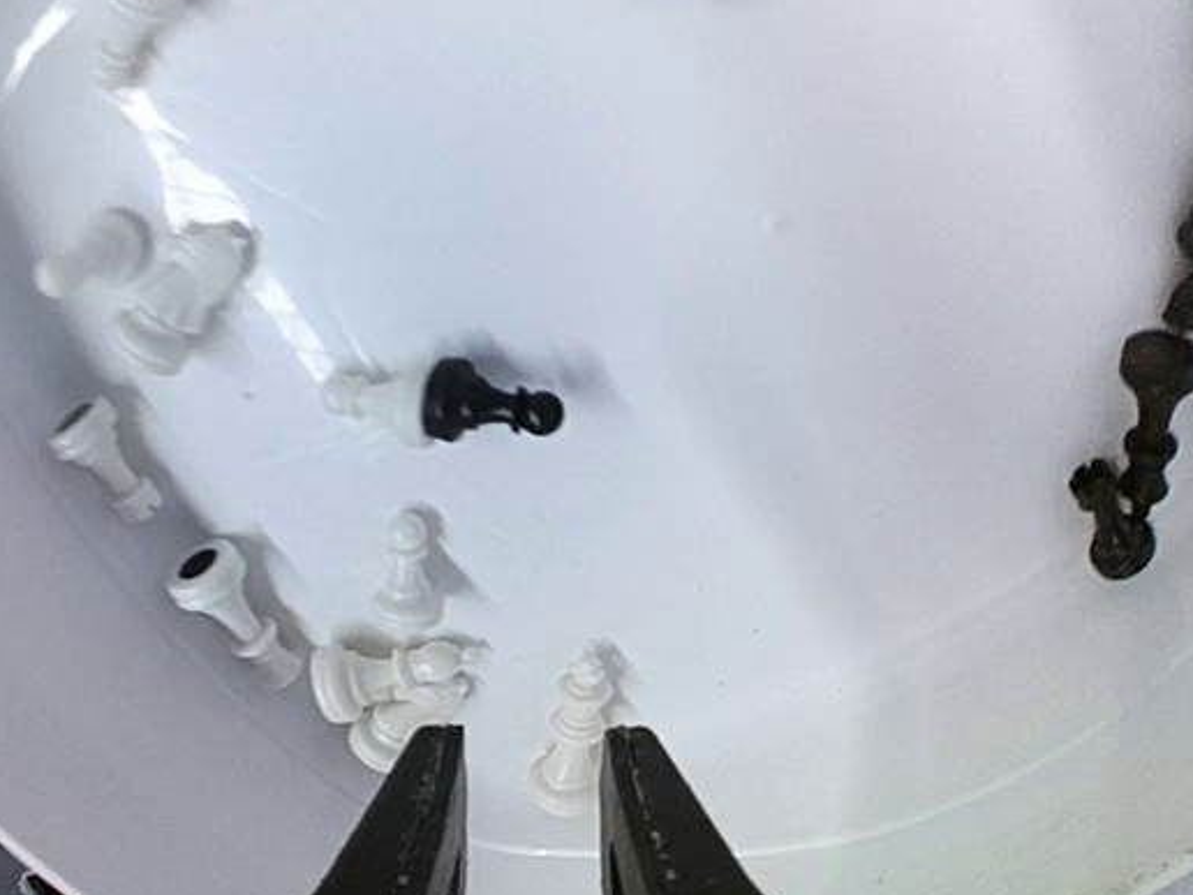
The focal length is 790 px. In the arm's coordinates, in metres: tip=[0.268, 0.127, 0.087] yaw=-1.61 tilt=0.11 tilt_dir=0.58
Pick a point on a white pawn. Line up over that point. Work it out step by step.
White pawn: at (562, 778)
Going straight down, the gripper lands at: (551, 502)
Offset right in the picture ≈ 0.003 m
Offset up in the picture ≈ -0.082 m
Picture right, in the arm's axes = (cos(yaw), sin(yaw)) = (cos(-1.61), sin(-1.61)) = (-0.039, -0.999)
Picture up, in the arm's axes = (-sin(yaw), cos(yaw)) = (0.999, -0.039)
Move = offset right × picture right + offset up × picture up = 0.003 × (-0.039, -0.999) + (-0.082) × (0.999, -0.039) = (-0.082, 0.000) m
Goal = tip + move = (0.268, 0.127) + (-0.082, 0.000) = (0.186, 0.127) m
Length of the move = √((-0.082)² + 0.000²) = 0.082 m
Lined up already (within 0.02 m)? 0.082 ≥ 0.02, so no
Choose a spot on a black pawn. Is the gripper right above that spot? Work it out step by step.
Black pawn: at (458, 403)
Going straight down, the gripper lands at: (551, 502)
Offset right in the picture ≈ -0.016 m
Offset up in the picture ≈ 0.027 m
Picture right, in the arm's axes = (cos(yaw), sin(yaw)) = (cos(-1.61), sin(-1.61)) = (-0.039, -0.999)
Picture up, in the arm's axes = (-sin(yaw), cos(yaw)) = (0.999, -0.039)
Move = offset right × picture right + offset up × picture up = -0.016 × (-0.039, -0.999) + 0.027 × (0.999, -0.039) = (0.028, 0.015) m
Goal = tip + move = (0.268, 0.127) + (0.028, 0.015) = (0.296, 0.142) m
Length of the move = √(0.028² + 0.015²) = 0.032 m
Lined up (within 0.02 m)? 0.032 ≥ 0.02, so no
